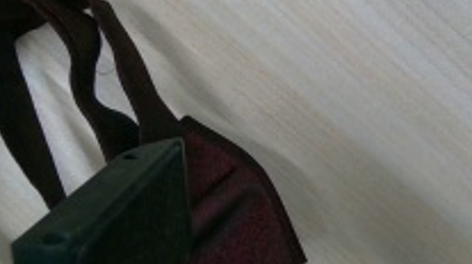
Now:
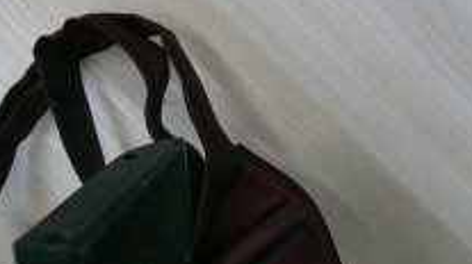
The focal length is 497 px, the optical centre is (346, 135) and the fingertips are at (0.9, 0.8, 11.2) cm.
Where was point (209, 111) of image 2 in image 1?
[147, 81]
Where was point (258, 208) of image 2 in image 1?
[207, 179]
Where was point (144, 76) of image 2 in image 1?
[67, 45]
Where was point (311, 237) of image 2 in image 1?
[261, 206]
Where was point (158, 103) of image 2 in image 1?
[89, 75]
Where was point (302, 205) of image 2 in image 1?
[251, 174]
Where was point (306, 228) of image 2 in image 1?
[256, 197]
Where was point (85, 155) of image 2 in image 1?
[23, 135]
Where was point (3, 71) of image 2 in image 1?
out of view
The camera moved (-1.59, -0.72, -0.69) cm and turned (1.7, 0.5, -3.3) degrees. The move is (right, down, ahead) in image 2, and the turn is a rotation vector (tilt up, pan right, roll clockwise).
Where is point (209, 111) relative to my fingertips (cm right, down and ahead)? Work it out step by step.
Match in image 1: (147, 81)
Lens distortion: small
With the camera's turn undone = (147, 81) rotated by (-1.7, -0.5, 3.3) degrees = (146, 84)
Shift in x = 146 - 209 = -63 px
Pixels from centre = 146 - 346 = -200 px
Depth = (focal length · move right - pixels from centre · move ahead) / shift = (497 · (-1.59) - (-200) · (-0.69)) / (-63) = (-790.23 - 138) / (-63) = -928.23 / (-63) = 14.7 cm
Right of the camera = (x - centre x) · depth / focal length = (209 - 346) · 14.7 / 497 = -4.1 cm
Down from the camera = (y - centre y) · depth / focal length = (111 - 135) · 14.7 / 497 = -0.7 cm
From the fingertips = (right, down, depth) - fingertips = (-4.1, -0.7, 14.7) - (0.9, 0.8, 11.2) = (-5.0, -1.5, 3.5) cm
Would closing now pinch that exact spot? no
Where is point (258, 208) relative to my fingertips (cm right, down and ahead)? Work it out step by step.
Match in image 1: (207, 179)
Lens distortion: small
With the camera's turn undone = (207, 179) rotated by (-1.7, -0.5, 3.3) degrees = (199, 186)
Shift in x = 199 - 258 = -59 px
Pixels from centre = 199 - 346 = -147 px
Depth = (focal length · move right - pixels from centre · move ahead) / shift = (497 · (-1.59) - (-147) · (-0.69)) / (-59) = (-790.23 - 101.43) / (-59) = -891.66 / (-59) = 15.1 cm
Right of the camera = (x - centre x) · depth / focal length = (258 - 346) · 15.1 / 497 = -2.7 cm
Down from the camera = (y - centre y) · depth / focal length = (208 - 135) · 15.1 / 497 = 2.2 cm
From the fingertips = (right, down, depth) - fingertips = (-2.7, 2.2, 15.1) - (0.9, 0.8, 11.2) = (-3.6, 1.4, 3.9) cm
Would closing now pinch that exact spot? no
